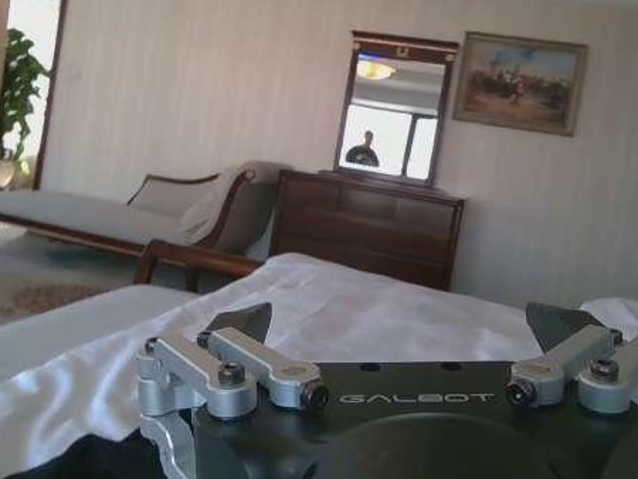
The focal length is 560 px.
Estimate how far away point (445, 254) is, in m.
3.358
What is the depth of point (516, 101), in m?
3.725
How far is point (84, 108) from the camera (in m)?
4.305
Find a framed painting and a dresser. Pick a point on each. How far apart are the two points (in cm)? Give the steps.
Framed painting: pixel (519, 82), depth ≈ 371.9 cm
Dresser: pixel (369, 224), depth ≈ 343.9 cm
Gap across the image ≈ 136.3 cm
Depth gap = 371.9 - 343.9 = 28.0 cm
Straight-line distance = √(gap across the image² + depth gap²) = √(136.3² + 28.0²) = 139.1 cm
